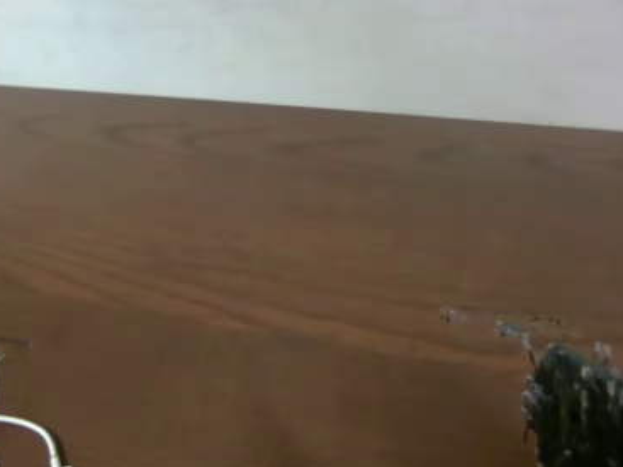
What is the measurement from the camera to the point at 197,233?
427 millimetres

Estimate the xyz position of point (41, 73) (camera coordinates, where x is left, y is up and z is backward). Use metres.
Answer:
(0.351, 0.208, -0.670)

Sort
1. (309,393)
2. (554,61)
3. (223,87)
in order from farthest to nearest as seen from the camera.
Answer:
(223,87), (554,61), (309,393)

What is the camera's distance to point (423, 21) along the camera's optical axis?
0.557 metres

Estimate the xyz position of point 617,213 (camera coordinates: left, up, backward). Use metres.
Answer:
(-0.237, 0.017, -0.461)

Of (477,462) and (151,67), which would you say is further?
(151,67)

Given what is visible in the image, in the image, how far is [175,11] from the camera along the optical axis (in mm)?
593

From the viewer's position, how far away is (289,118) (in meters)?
0.602

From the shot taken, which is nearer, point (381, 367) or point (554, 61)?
point (381, 367)

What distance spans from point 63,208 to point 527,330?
365 mm

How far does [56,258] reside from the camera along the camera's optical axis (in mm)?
395

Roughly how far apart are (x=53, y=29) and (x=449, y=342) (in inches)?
22.93

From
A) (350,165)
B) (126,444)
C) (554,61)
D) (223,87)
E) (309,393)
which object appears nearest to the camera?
(126,444)

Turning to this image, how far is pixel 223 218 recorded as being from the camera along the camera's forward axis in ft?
1.461

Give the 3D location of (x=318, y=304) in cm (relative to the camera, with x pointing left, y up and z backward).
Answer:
(-0.3, -4.6, -36.7)

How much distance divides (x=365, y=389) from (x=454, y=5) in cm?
40.0

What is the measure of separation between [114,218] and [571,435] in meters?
0.408

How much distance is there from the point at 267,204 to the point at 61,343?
199 millimetres

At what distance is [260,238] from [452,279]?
14.0 centimetres

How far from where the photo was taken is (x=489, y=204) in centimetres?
46.7

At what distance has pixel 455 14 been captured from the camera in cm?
54.9

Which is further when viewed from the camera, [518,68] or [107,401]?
[518,68]

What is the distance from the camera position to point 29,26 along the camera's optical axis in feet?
2.083
